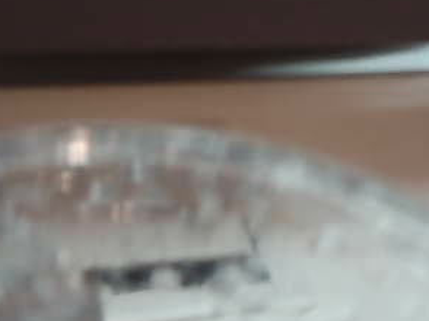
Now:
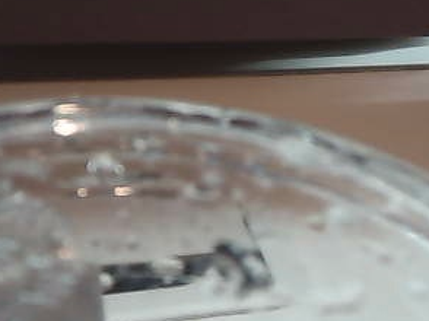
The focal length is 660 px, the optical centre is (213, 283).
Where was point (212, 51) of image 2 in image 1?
[213, 58]
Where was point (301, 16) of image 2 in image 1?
[301, 23]
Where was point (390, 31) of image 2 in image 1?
[389, 38]
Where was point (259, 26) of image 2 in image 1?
[260, 33]
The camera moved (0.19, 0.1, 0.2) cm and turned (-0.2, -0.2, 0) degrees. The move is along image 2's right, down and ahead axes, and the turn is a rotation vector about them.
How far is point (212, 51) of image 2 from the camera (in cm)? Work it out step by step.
Same point in image 1: (213, 58)
Lens distortion: small
Without the rotation = (213, 58) rotated by (0.2, 0.2, 0) degrees = (215, 55)
Parallax in y = 55 − 51 = 4 px, too small to triangulate
Estimated depth ≈ 31.9 cm
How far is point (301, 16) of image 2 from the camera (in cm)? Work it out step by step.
Same point in image 1: (301, 23)
Lens distortion: small
Without the rotation = (301, 23) rotated by (0.2, 0.2, 0) degrees = (303, 20)
Parallax in y = 20 − 16 = 4 px, too small to triangulate
Estimated depth ≈ 30.2 cm
